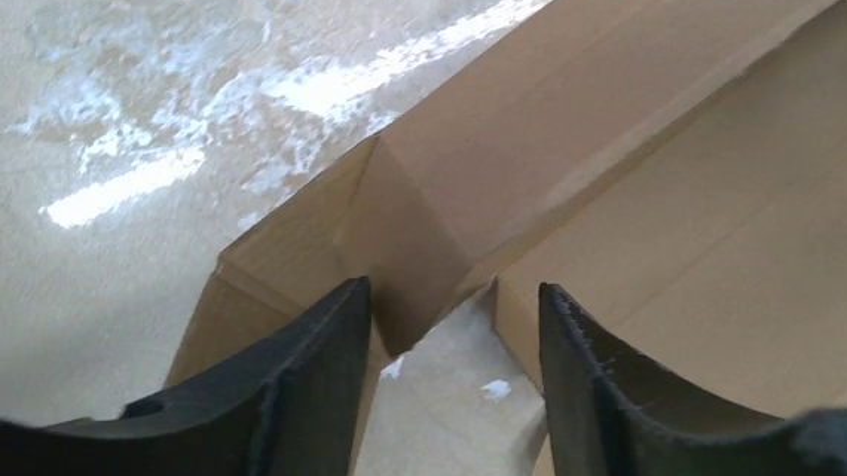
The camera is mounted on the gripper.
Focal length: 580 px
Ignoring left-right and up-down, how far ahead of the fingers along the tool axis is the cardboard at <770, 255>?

~2.4 inches

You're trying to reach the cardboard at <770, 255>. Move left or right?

right

